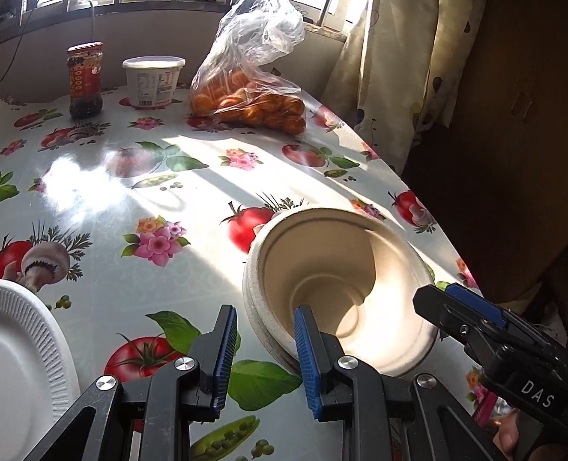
Looking at this photo, is the point at x=103, y=75 farther from the camera than the point at x=114, y=328? Reply YES or NO.
YES
Farther one, the point at x=462, y=104 or the point at x=378, y=199?
The point at x=462, y=104, it's more distant.
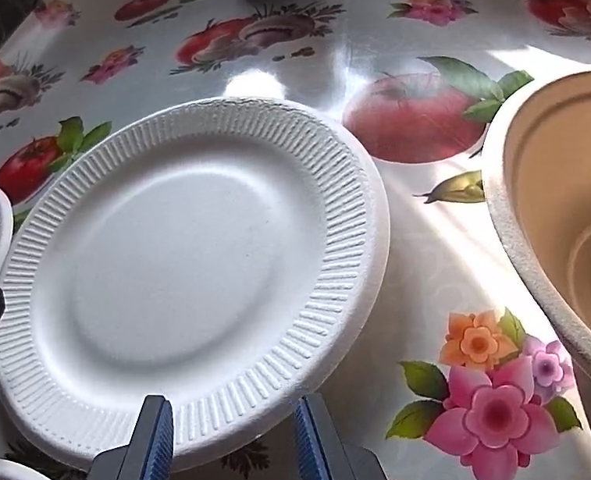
Looking at this photo, is the point at x=500, y=440 farther from the camera than the point at x=473, y=12? Reply YES or NO.
NO
Farther one, the point at x=187, y=210 or the point at x=329, y=355?
The point at x=187, y=210, it's more distant.
